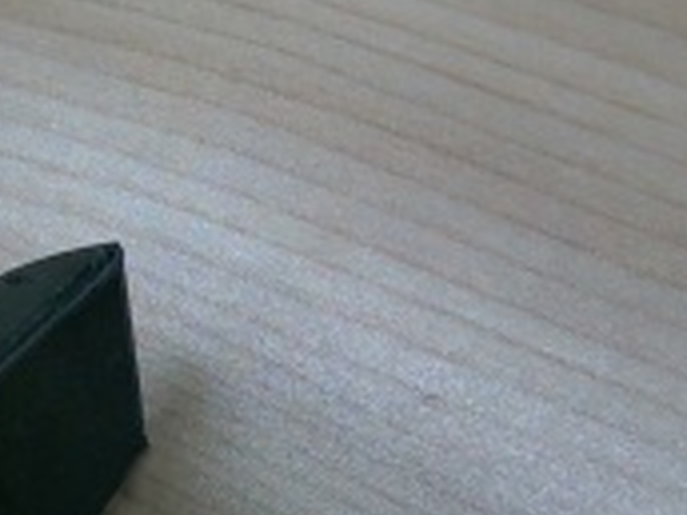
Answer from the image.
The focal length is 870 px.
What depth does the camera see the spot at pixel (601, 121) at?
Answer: Approx. 11.1 centimetres.
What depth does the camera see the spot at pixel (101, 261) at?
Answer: Approx. 8.3 centimetres.
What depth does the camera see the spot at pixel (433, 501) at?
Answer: Approx. 9.4 centimetres.
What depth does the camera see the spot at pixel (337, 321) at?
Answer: Approx. 10.4 centimetres.
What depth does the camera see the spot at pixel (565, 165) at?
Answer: Approx. 10.9 centimetres.
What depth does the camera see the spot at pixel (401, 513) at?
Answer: Approx. 9.4 centimetres.
